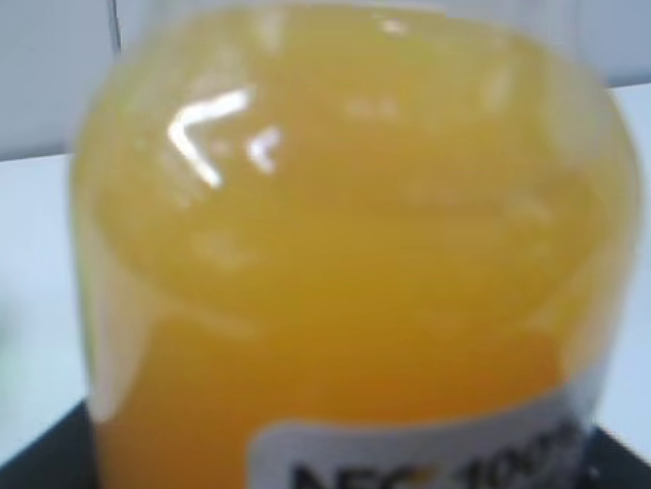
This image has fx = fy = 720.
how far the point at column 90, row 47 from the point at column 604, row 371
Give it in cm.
Estimated: 24.8 cm.
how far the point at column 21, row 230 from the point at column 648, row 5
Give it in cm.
Estimated: 35.9 cm.
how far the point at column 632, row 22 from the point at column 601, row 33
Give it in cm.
Estimated: 2.0 cm.
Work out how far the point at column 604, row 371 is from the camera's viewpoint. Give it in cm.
The camera is 24.6 cm from the point at column 604, row 371.
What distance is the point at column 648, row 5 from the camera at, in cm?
About 41.7 cm.
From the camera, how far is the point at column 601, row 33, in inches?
16.4 in, roughly.
